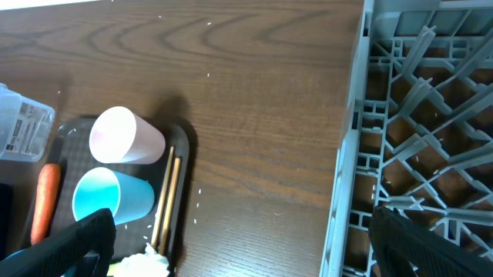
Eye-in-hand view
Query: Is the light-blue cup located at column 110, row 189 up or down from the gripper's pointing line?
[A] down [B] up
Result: A
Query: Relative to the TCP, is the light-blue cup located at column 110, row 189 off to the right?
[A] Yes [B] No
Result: B
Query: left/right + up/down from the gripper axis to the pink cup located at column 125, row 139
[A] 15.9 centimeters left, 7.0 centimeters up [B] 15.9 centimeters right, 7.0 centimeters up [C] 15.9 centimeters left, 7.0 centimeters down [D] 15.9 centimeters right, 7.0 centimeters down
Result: C
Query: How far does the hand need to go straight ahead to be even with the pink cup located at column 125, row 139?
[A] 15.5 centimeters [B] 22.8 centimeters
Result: B
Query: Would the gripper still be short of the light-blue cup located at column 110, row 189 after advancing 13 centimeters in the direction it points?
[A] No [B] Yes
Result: B
